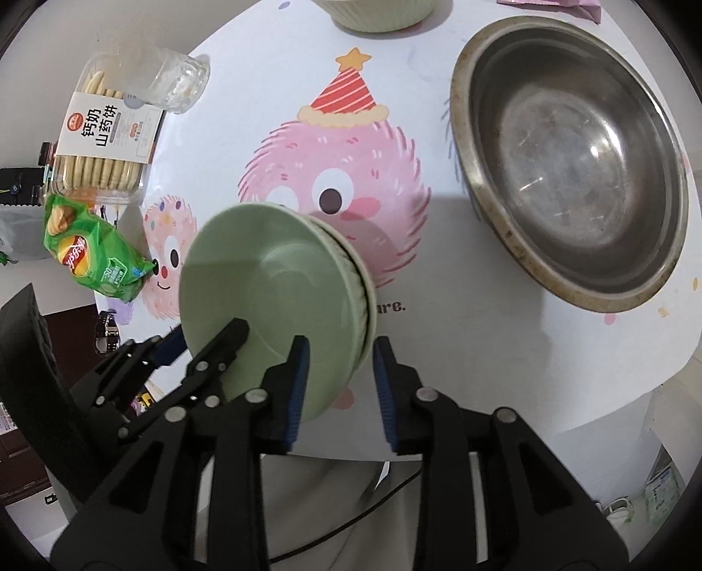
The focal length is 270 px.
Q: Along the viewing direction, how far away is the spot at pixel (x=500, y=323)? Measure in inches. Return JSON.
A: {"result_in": 6.4}
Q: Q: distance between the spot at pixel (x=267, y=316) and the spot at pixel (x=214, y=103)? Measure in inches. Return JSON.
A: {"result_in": 9.5}
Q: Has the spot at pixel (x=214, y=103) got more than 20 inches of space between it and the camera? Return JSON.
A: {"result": false}
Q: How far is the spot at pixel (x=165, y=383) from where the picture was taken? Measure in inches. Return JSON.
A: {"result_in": 13.0}
